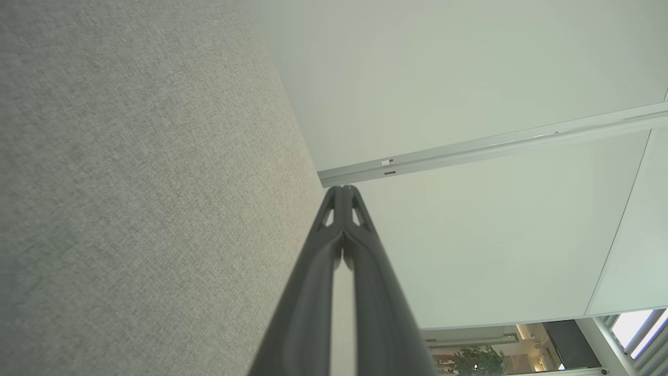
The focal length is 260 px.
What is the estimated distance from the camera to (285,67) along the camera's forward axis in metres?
0.673

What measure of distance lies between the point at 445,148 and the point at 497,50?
269 millimetres

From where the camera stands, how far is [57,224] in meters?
0.112

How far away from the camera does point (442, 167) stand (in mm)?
777

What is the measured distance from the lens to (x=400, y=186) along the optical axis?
2.741 feet

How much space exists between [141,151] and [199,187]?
47mm

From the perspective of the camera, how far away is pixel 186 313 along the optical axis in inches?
6.55

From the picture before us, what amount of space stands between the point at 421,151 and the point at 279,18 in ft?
1.710

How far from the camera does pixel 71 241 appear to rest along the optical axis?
116 mm

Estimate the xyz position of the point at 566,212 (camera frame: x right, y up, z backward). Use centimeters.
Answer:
(74.5, -10.7, -79.2)

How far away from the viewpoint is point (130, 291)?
0.451 ft

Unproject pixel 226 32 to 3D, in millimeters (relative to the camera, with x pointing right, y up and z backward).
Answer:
(-116, 157, -267)

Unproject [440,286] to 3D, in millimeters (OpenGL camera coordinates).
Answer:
(450, -456, -1070)

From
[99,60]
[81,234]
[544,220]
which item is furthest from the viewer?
[544,220]

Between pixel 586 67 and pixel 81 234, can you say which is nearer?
pixel 81 234

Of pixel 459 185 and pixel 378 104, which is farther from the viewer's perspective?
pixel 459 185

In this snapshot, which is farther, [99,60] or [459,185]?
[459,185]

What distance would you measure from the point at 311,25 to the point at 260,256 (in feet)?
1.900

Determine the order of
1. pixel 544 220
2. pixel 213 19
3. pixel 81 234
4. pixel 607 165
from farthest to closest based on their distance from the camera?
pixel 544 220 > pixel 607 165 > pixel 213 19 > pixel 81 234

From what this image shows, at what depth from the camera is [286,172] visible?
0.335 m

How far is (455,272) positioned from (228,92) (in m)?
1.067

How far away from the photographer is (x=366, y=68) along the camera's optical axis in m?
0.649

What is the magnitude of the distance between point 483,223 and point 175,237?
935 mm
